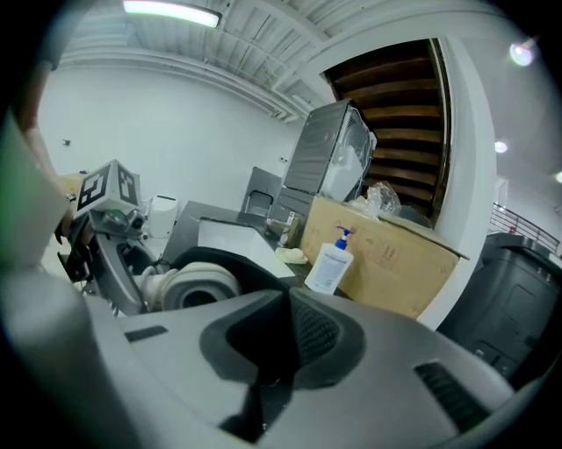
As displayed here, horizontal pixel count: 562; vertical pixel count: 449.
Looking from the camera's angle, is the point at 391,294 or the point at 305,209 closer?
the point at 391,294

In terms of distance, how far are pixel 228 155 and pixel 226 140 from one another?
27.0cm

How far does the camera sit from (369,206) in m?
0.46

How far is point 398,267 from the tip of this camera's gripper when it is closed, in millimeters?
341

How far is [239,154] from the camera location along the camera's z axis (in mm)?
2191

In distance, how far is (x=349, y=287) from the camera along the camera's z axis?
1.238 feet

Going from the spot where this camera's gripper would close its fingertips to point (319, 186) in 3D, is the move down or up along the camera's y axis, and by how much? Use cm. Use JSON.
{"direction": "up", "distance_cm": 30.9}

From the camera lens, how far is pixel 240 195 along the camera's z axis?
7.971ft

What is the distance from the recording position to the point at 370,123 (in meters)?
1.32

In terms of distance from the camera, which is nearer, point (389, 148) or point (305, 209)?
point (305, 209)

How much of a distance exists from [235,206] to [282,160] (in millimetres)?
1393

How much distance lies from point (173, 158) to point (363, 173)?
8.576ft

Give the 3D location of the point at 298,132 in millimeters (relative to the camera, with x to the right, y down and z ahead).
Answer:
(288, -2047, 2673)

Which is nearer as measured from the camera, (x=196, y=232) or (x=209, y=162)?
(x=196, y=232)

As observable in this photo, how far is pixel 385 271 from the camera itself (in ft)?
0.96

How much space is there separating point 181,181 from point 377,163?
10.361ft

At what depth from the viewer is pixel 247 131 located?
2123mm

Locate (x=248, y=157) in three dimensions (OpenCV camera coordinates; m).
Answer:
(-0.689, -1.229, 2.301)

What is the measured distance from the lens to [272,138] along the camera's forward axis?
2426 mm

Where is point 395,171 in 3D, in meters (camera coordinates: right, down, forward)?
(1.600, -0.743, 1.524)

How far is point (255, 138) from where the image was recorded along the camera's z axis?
88.65 inches

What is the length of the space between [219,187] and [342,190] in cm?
204.8

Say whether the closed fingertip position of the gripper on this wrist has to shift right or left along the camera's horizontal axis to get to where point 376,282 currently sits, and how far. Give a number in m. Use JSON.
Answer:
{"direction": "right", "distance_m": 0.262}

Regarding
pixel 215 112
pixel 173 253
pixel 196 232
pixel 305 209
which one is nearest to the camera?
pixel 173 253

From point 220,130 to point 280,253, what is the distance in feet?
8.03

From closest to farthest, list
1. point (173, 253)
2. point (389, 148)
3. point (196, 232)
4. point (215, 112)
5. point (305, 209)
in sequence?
point (173, 253), point (196, 232), point (305, 209), point (389, 148), point (215, 112)

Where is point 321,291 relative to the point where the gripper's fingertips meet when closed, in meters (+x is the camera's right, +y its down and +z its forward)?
(0.111, 0.146, 0.240)
